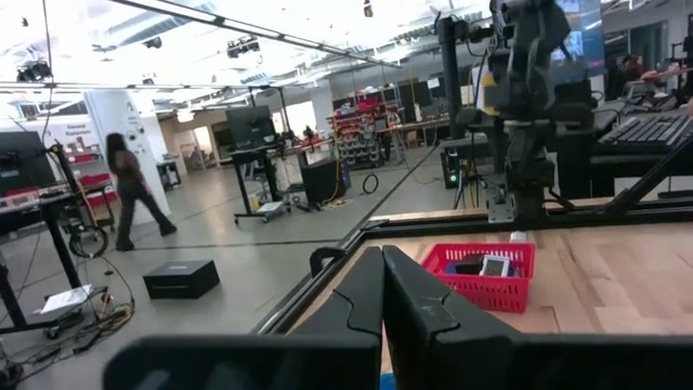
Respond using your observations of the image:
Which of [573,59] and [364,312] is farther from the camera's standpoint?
[573,59]

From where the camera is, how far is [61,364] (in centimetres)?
215.7

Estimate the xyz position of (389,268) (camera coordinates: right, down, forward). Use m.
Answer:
(0.010, 0.018, 0.088)

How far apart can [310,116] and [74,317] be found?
410.9cm

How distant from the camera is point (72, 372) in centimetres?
205.6

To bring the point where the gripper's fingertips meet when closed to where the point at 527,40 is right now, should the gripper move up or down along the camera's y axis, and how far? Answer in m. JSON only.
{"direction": "up", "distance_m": 0.232}

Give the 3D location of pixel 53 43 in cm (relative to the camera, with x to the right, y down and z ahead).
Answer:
(-365.2, -190.3, 427.9)

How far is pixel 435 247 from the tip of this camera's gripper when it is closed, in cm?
49.4

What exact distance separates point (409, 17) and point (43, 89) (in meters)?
5.189

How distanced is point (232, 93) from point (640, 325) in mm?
6004

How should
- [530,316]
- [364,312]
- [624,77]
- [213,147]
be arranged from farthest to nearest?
[213,147] > [624,77] > [530,316] > [364,312]

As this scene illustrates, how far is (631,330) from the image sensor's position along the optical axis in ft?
1.262

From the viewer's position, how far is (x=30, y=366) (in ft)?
7.176

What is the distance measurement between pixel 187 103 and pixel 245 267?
372.0 cm

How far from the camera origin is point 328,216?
4.116m

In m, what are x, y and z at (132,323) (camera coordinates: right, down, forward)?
(-1.570, 0.907, 2.512)

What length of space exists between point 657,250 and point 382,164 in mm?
5387

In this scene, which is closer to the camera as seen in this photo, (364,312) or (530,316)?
(364,312)

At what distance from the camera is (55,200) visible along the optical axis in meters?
2.798

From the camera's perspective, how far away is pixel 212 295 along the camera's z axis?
8.865 feet

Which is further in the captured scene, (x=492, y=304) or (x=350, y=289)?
(x=492, y=304)

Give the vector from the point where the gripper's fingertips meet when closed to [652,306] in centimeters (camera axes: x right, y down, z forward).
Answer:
(35.3, 11.0, 30.6)

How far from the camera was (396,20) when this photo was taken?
17.161ft

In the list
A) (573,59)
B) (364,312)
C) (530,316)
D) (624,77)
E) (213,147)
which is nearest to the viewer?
(364,312)

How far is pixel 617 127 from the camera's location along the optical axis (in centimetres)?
101.0

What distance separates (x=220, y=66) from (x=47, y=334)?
13.702ft

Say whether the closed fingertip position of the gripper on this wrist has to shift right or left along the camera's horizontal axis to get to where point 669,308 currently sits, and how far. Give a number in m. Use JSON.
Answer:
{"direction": "right", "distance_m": 0.365}
